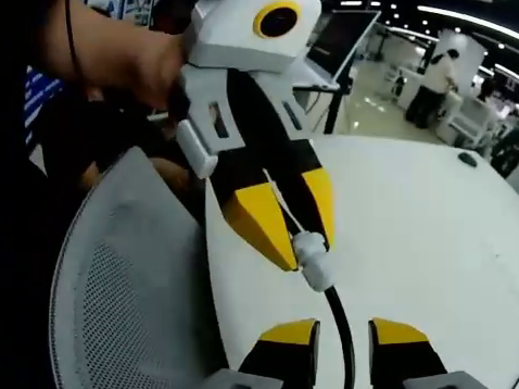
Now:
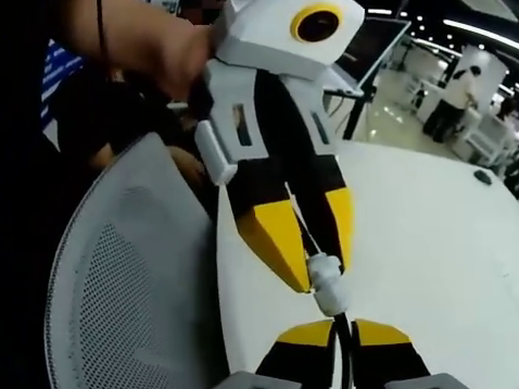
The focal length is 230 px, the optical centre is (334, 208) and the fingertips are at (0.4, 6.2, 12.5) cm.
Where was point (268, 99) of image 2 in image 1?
[240, 94]
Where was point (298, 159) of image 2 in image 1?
[273, 145]
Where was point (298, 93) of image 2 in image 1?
[267, 86]
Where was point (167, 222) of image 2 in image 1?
[157, 230]
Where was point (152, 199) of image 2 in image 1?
[140, 208]
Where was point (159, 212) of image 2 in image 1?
[147, 222]
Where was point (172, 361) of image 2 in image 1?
[174, 369]
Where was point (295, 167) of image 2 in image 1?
[272, 154]
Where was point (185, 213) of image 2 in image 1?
[173, 218]
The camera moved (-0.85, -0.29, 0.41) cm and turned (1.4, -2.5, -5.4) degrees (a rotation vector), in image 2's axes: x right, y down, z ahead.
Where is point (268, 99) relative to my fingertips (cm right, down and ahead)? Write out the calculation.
In image 1: (240, 94)
Lens distortion: too large to triangulate
Depth by eye ≈ 13.1 cm
Right of the camera ≈ -4.2 cm
Down from the camera ≈ -7.0 cm
Offset = (right, down, depth) − fingertips = (-4.2, -7.0, 13.1) − (0.4, 6.2, 12.5) = (-4.6, -13.2, 0.6) cm
If I closed now, would that point be between the fingertips? no
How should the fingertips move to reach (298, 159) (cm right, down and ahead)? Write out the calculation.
In image 1: (273, 145)
Lens distortion: too large to triangulate
Depth by eye ≈ 13.5 cm
Right of the camera ≈ -2.2 cm
Down from the camera ≈ -3.0 cm
Offset = (right, down, depth) − fingertips = (-2.2, -3.0, 13.5) − (0.4, 6.2, 12.5) = (-2.6, -9.2, 1.0) cm
If I closed now, would that point be between the fingertips? no
